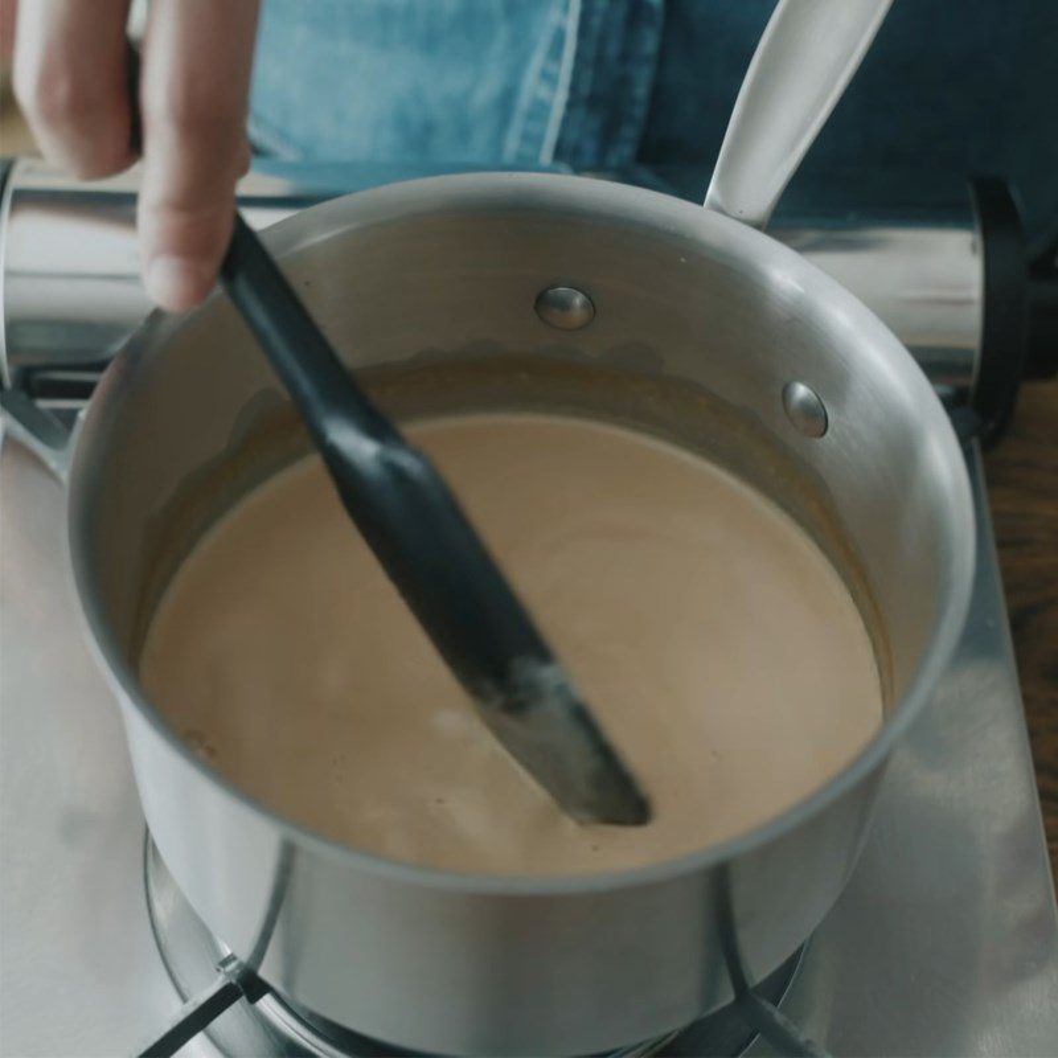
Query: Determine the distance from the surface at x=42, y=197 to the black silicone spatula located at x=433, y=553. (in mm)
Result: approx. 203 mm
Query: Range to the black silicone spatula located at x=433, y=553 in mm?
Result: approx. 465 mm
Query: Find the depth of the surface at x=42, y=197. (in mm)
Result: approx. 607 mm
